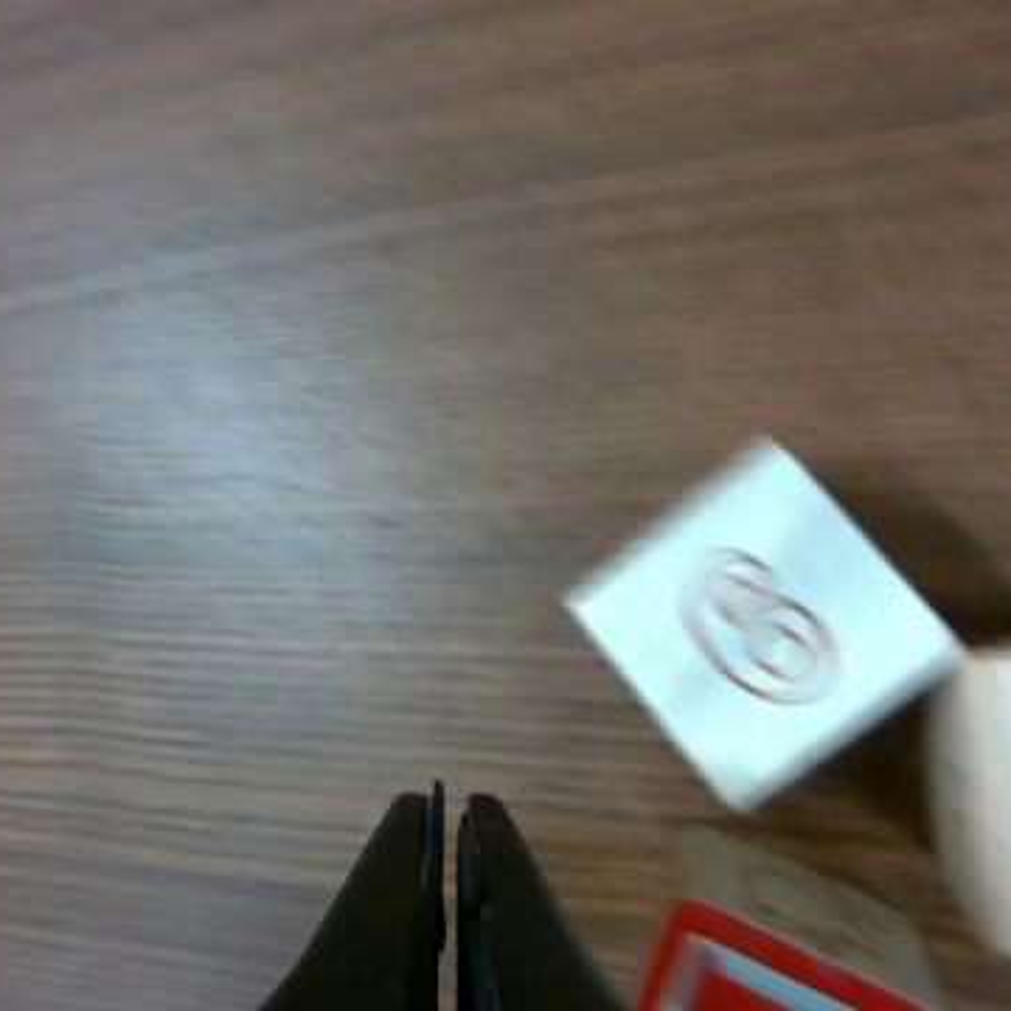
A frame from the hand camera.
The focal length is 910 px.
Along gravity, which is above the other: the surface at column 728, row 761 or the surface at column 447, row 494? surface at column 728, row 761
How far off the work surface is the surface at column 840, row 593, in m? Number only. 0.030
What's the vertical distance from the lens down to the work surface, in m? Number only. 0.137
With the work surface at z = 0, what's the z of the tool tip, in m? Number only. 0.046
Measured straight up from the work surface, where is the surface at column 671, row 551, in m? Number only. 0.030
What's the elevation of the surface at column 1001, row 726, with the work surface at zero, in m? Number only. 0.030
